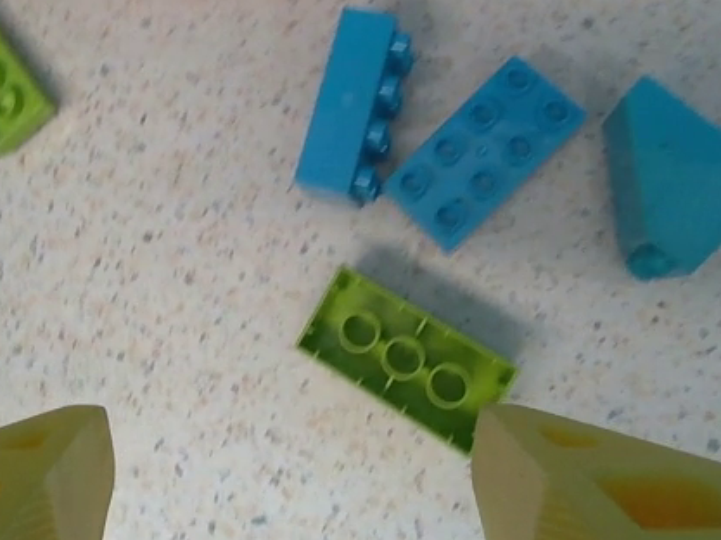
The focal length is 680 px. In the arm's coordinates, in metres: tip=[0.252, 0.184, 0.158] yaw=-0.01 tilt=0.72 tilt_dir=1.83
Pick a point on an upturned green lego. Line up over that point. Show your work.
Upturned green lego: pixel (405, 357)
Spot straight below the gripper: (383, 385)
Gap right in the picture ≈ 0.007 m
Gap up in the picture ≈ 0.009 m
Picture right, in the arm's axes = (cos(yaw), sin(yaw)) = (cos(-0.01), sin(-0.01)) = (1.000, -0.010)
Picture up, in the arm's axes = (-sin(yaw), cos(yaw)) = (0.010, 1.000)
Move = gap right × picture right + gap up × picture up = 0.007 × (1.000, -0.010) + 0.009 × (0.010, 1.000) = (0.007, 0.009) m
New position = tip + move = (0.252, 0.184) + (0.007, 0.009) = (0.259, 0.193) m
Distance to move = √(0.007² + 0.009²) = 0.011 m
Lined up to begin with (within 0.02 m)? 0.011 < 0.02, so yes
